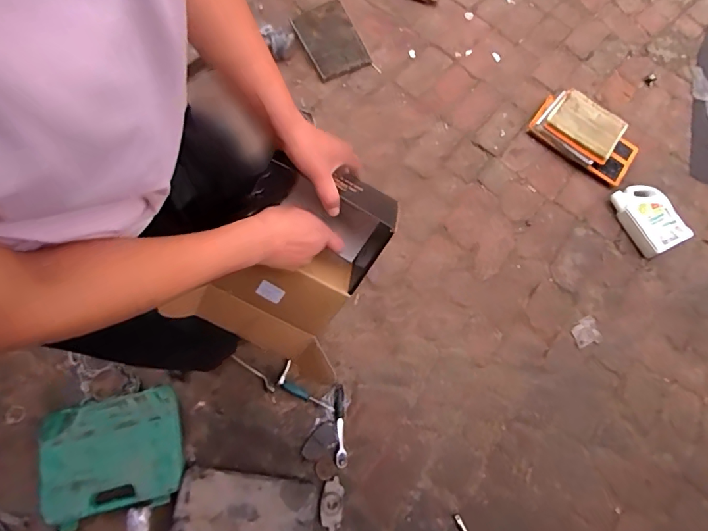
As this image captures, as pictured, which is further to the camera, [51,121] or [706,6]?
[706,6]

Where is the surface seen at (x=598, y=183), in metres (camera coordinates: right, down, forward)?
(0.846, -0.288, 1.503)

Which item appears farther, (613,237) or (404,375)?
(613,237)

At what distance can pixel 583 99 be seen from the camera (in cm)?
152.5

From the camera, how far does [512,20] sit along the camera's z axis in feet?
5.62

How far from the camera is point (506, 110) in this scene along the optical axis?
5.165ft

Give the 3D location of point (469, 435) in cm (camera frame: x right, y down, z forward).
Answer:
(31.2, 45.0, 124.5)

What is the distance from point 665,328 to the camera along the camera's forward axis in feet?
4.47

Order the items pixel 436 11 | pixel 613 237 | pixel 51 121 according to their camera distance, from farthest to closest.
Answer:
pixel 436 11 → pixel 613 237 → pixel 51 121

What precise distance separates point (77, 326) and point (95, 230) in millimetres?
79

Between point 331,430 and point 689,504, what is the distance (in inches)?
37.53

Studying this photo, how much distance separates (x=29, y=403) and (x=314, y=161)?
1160mm

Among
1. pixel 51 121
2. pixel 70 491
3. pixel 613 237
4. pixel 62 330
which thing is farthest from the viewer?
pixel 613 237

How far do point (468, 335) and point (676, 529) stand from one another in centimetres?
69.2

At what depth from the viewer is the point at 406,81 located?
1.61 meters

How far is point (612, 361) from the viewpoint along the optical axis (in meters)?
1.33

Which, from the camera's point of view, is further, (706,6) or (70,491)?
(706,6)

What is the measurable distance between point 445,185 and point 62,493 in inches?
51.65

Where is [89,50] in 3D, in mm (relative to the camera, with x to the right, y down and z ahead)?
(-138, -113, 228)

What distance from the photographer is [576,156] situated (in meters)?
1.49

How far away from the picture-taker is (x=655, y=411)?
1.29 meters

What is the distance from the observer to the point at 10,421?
119.3 cm

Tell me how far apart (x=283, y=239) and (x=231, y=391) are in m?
0.85
